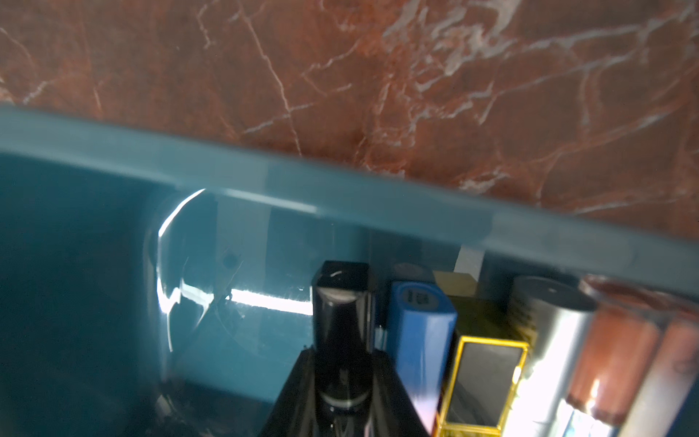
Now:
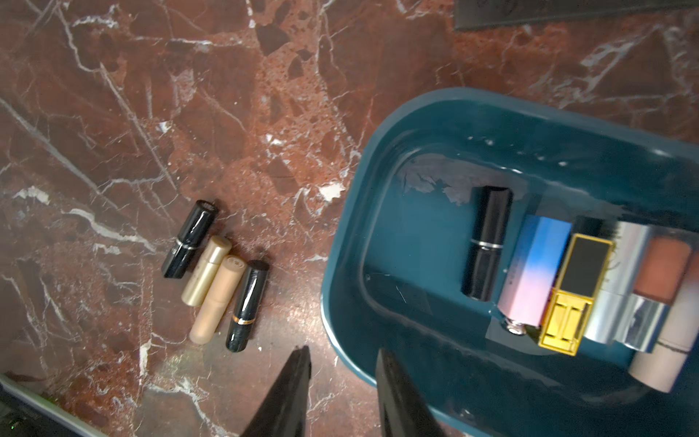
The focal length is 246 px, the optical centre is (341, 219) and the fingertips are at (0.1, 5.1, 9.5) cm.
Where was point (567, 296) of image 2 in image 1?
[458, 430]
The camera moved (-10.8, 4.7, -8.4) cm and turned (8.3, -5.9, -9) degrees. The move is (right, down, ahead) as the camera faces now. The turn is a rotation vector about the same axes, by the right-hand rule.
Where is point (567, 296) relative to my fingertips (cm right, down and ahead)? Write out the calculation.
In image 1: (458, 430)
Lens distortion: small
With the camera's turn undone = (458, 430) rotated by (-8.3, 5.9, 9) degrees = (467, 539)
Shift in y = 539 − 296 = 243 px
Pixels from centre = 539 − 219 = 320 px
Depth = (focal length × move down − pixels from centre × move ahead) ÷ shift = (246 × 4.7 − 320 × (-8.4)) ÷ 243 = (1156.2 − (-2688)) ÷ 243 = 3844.2 ÷ 243 = 15.8 cm
Right of the camera ≈ 14.6 cm
Down from the camera ≈ 4.6 cm
Offset = (right, down, depth) − fingertips = (14.6, 4.6, 15.8) − (0.1, 5.1, 9.5) = (14.5, -0.5, 6.3) cm
Between the fingers? no
